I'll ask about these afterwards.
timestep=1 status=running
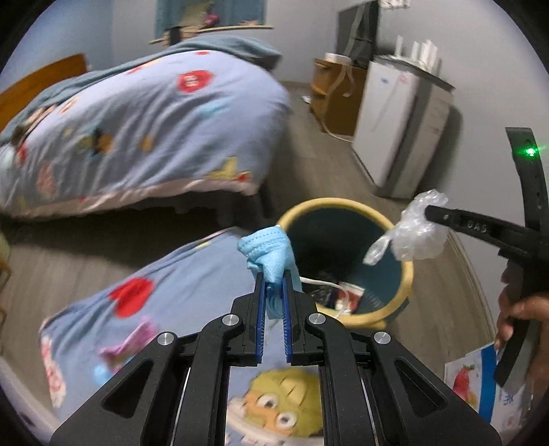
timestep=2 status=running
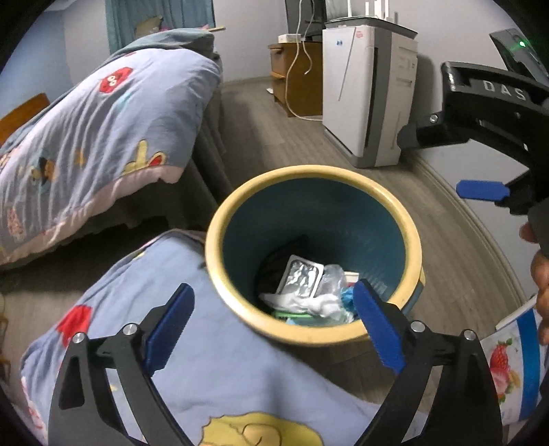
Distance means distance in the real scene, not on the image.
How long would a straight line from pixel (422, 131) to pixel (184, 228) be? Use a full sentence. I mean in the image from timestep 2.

distance from pixel (422, 131) to pixel (184, 228) is roughly 0.459 m

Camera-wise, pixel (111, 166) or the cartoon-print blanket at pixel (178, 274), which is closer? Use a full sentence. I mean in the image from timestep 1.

Looking at pixel (111, 166) and the cartoon-print blanket at pixel (178, 274), what sits nearer the lens is the cartoon-print blanket at pixel (178, 274).

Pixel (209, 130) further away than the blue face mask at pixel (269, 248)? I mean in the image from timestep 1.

yes

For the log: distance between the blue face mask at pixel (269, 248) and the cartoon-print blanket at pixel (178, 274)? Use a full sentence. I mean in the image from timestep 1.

The estimated distance from the cartoon-print blanket at pixel (178, 274) to the blue face mask at pixel (269, 248) is 0.262 m.

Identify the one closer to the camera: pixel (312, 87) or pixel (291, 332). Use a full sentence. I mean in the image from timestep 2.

Between pixel (312, 87) and pixel (291, 332), the one more in the foreground is pixel (291, 332).

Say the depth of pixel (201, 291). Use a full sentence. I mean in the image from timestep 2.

The distance from the camera to pixel (201, 291) is 0.224 m.

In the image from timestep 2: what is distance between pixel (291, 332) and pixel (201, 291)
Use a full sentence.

Pixel (201, 291) lies at a distance from pixel (291, 332) of about 0.115 m.

